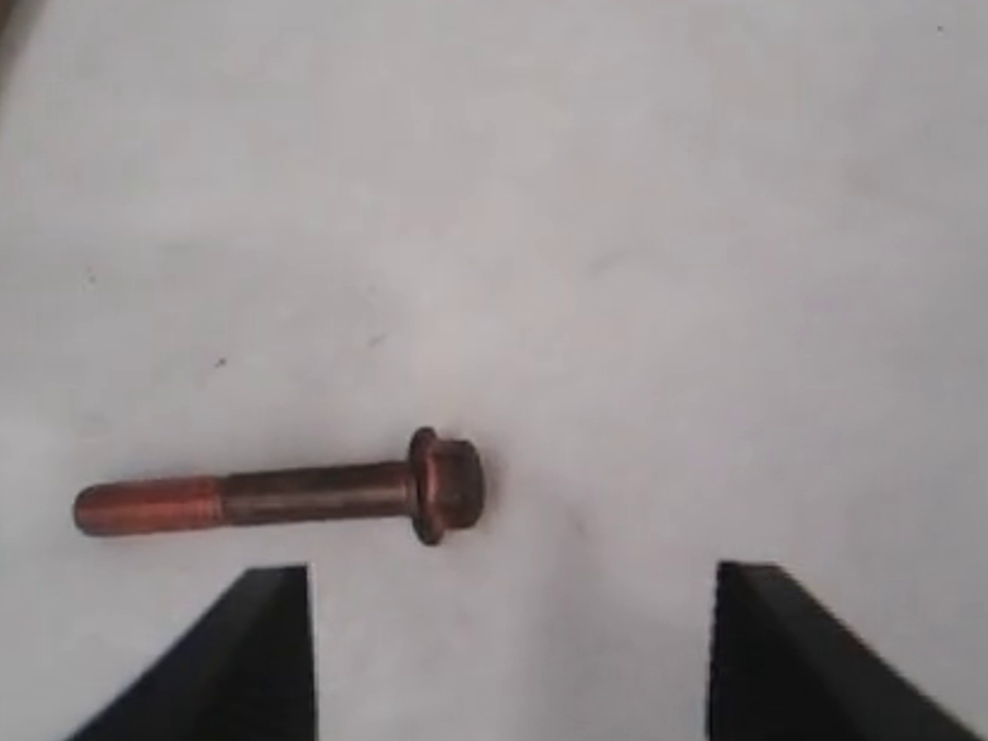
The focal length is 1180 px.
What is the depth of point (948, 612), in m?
0.208
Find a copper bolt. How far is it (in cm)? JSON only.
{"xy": [281, 495], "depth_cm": 21.5}
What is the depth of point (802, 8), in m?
0.242
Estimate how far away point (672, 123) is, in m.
0.239
